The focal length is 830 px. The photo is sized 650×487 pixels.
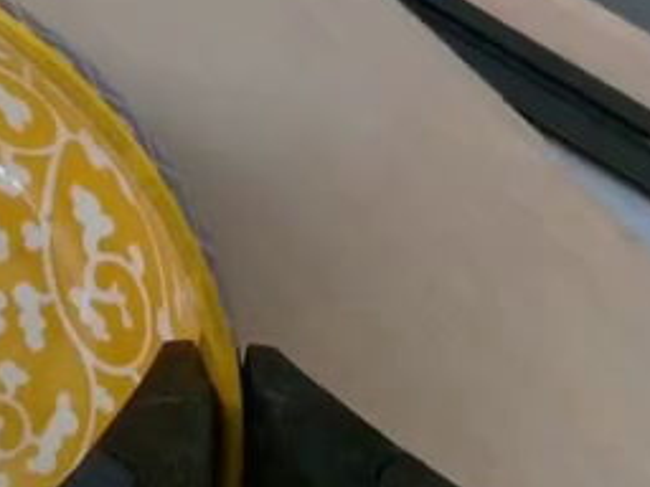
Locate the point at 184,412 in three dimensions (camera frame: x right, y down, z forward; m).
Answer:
(-0.014, 0.017, 0.081)

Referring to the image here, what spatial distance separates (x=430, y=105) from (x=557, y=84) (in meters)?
0.154

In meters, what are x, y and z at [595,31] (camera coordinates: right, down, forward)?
(0.088, -0.072, 0.302)

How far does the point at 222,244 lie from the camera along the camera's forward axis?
0.152 metres

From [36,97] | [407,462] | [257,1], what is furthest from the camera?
[257,1]

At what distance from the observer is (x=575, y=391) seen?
6.29 inches

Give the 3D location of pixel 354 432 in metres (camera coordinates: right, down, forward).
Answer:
(0.002, 0.018, 0.078)

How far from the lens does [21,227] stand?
12.8cm

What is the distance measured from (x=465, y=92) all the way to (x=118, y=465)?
0.106 meters

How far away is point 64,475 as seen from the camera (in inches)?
5.10

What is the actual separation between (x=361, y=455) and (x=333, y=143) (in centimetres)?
8.7

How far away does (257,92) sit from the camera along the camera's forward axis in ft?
0.495

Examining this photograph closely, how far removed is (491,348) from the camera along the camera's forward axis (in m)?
0.158

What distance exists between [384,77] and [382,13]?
11 millimetres

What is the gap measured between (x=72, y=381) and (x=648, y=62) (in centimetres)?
24.4

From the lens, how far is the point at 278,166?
0.499 ft

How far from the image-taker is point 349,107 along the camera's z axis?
152 millimetres

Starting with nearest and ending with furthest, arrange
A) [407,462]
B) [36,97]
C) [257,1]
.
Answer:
1. [407,462]
2. [36,97]
3. [257,1]

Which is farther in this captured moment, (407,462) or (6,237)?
(6,237)

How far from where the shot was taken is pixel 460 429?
15.8 centimetres

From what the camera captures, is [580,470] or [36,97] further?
[580,470]

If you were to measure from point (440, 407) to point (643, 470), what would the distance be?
3.7 cm

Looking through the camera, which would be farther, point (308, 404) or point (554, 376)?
point (554, 376)
